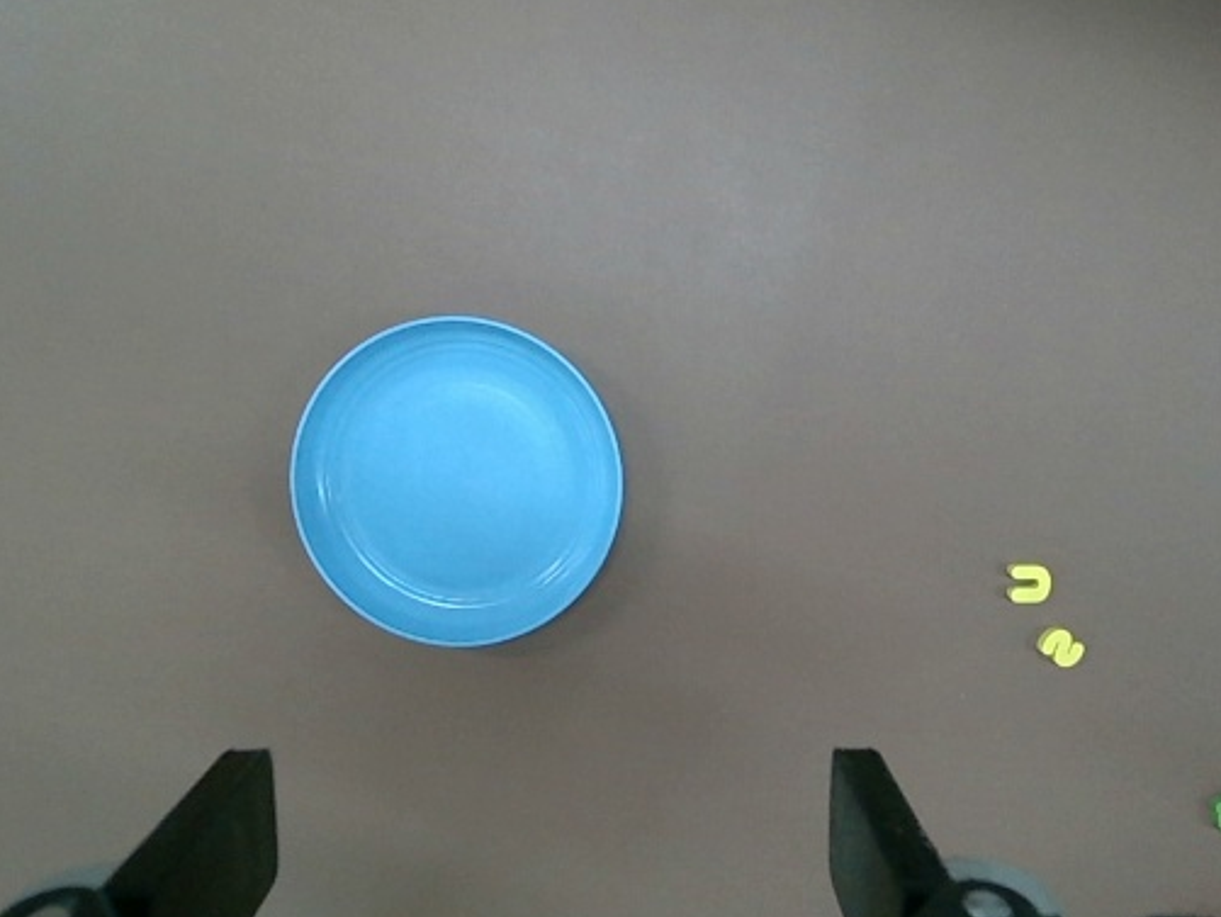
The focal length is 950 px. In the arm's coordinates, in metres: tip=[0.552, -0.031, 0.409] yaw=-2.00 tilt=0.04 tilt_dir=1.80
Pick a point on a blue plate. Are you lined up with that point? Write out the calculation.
Blue plate: at (453, 473)
Going straight down, the gripper lands at: (618, 444)
Gap right in the image ~ -0.101 m
Gap up in the image ~ -0.019 m
Image right, in the arm's axes = (cos(yaw), sin(yaw)) = (cos(-2.00), sin(-2.00)) = (-0.416, -0.909)
Image up, in the arm's axes = (-sin(yaw), cos(yaw)) = (0.909, -0.416)
Move = gap right * image right + gap up * image up = -0.101 * (-0.416, -0.909) + (-0.019) * (0.909, -0.416) = (0.025, 0.100) m
New position = tip + move = (0.552, -0.031) + (0.025, 0.100) = (0.577, 0.069) m
Length of the move = sqrt(0.025**2 + 0.100**2) = 0.103 m
Lined up (within 0.02 m)? 0.103 >= 0.02, so no
